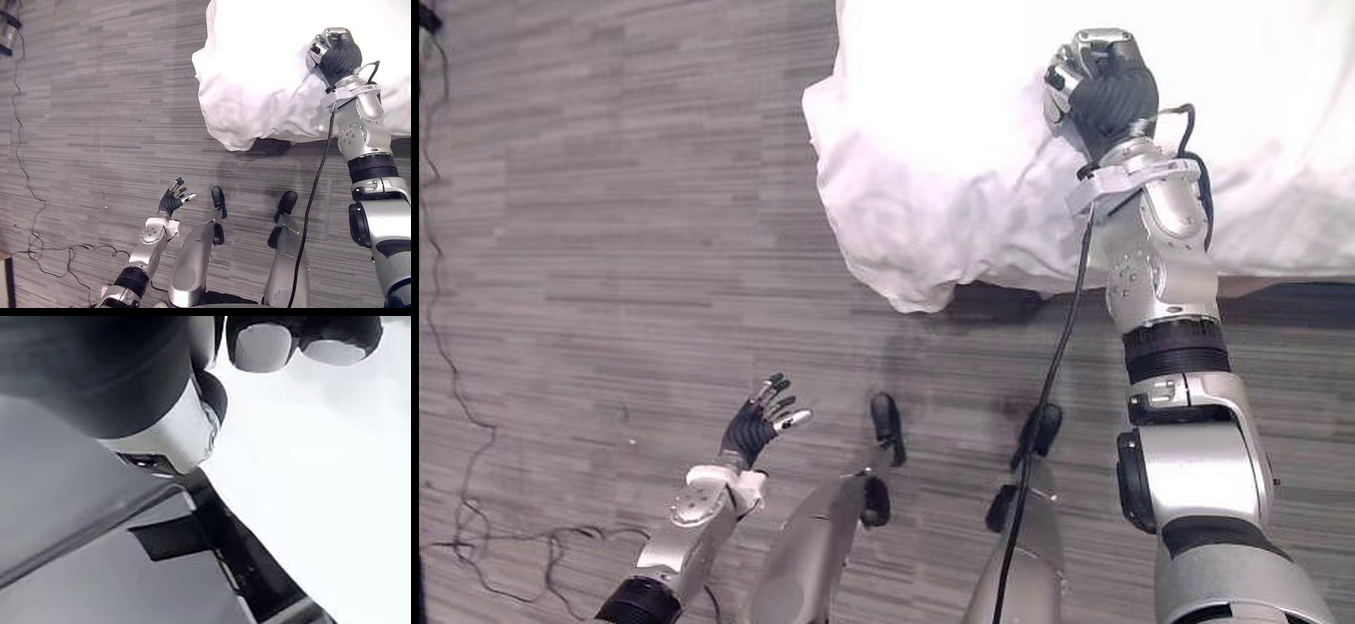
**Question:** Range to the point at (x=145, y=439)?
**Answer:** The point at (x=145, y=439) sits about 97 mm away.

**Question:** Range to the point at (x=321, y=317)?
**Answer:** The point at (x=321, y=317) sits about 105 mm away.

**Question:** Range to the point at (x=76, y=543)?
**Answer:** The point at (x=76, y=543) sits about 1349 mm away.

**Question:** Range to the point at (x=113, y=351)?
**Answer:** The point at (x=113, y=351) sits about 69 mm away.

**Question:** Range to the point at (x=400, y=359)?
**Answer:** The point at (x=400, y=359) sits about 137 mm away.

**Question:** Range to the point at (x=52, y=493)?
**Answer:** The point at (x=52, y=493) sits about 1283 mm away.

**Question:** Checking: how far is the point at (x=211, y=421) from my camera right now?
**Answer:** Approximately 119 mm.

